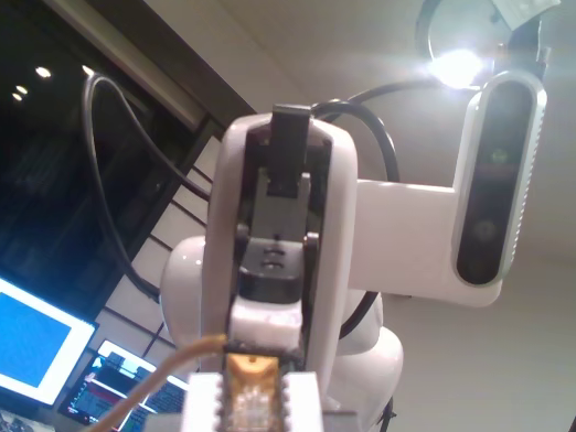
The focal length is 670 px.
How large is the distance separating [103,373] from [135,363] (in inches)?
6.66

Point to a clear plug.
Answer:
[252, 405]

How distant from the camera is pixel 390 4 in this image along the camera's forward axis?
2.546m

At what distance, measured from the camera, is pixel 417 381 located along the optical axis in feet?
11.199

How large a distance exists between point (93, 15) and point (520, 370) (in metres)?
2.532

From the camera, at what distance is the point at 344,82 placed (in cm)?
305.4

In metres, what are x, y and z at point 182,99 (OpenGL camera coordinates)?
(-0.508, 0.560, -3.250)

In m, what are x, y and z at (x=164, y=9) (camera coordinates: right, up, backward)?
(-0.516, 0.865, -2.851)

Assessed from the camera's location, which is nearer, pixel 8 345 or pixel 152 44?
pixel 8 345

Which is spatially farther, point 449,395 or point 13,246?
point 449,395

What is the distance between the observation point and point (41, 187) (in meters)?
2.897

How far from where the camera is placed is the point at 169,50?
303.7 centimetres

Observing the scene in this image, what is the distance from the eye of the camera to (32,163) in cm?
287.3

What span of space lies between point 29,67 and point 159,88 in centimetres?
58.6

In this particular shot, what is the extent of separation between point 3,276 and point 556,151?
7.008ft

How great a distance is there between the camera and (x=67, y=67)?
9.705 feet

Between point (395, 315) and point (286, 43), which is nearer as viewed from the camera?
point (286, 43)

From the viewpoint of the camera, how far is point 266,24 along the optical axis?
2940 mm
